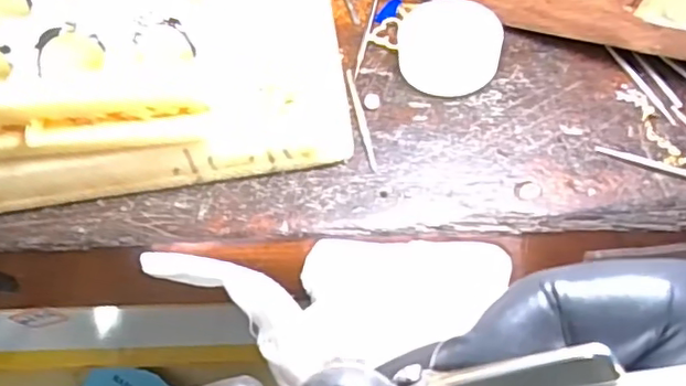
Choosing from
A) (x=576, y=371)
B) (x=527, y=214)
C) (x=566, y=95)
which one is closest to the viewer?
(x=576, y=371)

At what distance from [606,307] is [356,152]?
10.8 centimetres

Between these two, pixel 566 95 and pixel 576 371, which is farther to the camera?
pixel 566 95

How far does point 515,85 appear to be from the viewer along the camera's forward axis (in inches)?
7.98

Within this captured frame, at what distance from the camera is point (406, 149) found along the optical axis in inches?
7.60

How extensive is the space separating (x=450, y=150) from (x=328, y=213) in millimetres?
42

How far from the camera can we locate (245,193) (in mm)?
190

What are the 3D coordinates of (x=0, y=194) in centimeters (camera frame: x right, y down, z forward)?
(-10.0, 0.1, 18.8)

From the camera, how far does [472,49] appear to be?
0.666ft

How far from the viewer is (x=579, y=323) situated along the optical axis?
9.7 cm

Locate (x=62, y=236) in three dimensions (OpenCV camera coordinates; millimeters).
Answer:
(-82, 13, 189)

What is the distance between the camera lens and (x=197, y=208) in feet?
0.619

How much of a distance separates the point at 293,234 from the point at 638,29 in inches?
4.58

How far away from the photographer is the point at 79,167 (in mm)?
184

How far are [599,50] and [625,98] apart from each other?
0.022 meters

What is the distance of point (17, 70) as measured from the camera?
175mm

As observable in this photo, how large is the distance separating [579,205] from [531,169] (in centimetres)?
1.7

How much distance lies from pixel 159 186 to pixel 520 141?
0.358 ft

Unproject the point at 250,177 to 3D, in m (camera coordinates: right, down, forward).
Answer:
(-0.027, -0.005, 0.192)

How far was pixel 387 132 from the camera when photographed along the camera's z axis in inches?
7.77

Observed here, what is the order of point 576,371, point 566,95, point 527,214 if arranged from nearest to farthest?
point 576,371
point 527,214
point 566,95

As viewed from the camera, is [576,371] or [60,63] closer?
[576,371]
